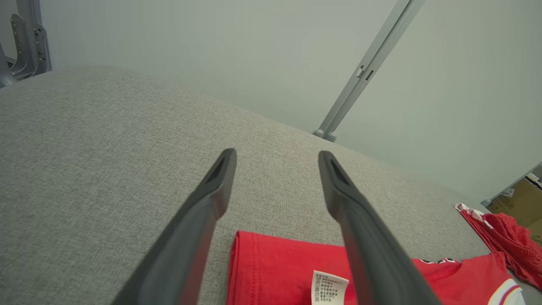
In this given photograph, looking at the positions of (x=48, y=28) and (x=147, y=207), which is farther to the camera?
(x=48, y=28)

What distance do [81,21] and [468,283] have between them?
94.1cm

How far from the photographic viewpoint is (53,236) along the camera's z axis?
131mm

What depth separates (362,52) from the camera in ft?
1.969

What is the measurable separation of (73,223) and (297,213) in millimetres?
190

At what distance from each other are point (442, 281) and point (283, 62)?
0.573 meters

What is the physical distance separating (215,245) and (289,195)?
0.336 feet

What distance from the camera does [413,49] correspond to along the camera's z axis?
60.2 cm

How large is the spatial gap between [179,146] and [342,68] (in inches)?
21.80

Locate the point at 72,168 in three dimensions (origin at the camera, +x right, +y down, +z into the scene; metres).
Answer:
(-0.169, 0.019, 0.170)

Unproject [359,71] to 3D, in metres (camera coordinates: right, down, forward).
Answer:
(0.275, -0.234, 0.640)

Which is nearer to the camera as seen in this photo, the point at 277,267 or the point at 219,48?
the point at 277,267

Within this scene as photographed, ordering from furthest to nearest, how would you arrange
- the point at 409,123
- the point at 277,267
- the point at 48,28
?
the point at 409,123, the point at 48,28, the point at 277,267

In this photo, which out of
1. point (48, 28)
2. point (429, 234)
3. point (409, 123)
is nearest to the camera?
point (429, 234)

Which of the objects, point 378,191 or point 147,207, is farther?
point 378,191

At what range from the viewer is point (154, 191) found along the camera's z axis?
183 millimetres

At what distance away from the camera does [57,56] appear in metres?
0.571

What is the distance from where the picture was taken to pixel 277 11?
52.9cm

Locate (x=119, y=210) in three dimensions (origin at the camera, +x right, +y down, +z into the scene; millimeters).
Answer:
(-120, 50, 160)

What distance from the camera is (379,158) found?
0.812 m

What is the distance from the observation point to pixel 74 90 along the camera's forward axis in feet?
0.800

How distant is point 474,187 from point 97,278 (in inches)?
50.03

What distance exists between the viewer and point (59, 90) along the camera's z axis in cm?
23.4
